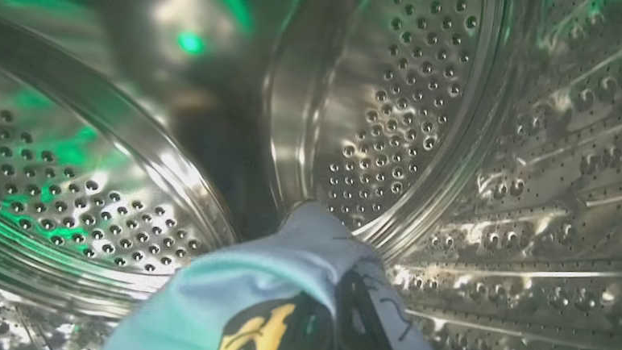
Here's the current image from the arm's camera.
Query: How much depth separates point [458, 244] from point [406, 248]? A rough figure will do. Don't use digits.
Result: Five centimetres
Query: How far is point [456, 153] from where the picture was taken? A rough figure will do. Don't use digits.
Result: Thirty-two centimetres
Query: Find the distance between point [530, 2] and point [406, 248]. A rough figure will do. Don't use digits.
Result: Twenty-one centimetres
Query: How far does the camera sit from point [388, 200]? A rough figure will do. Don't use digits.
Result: Thirty-five centimetres
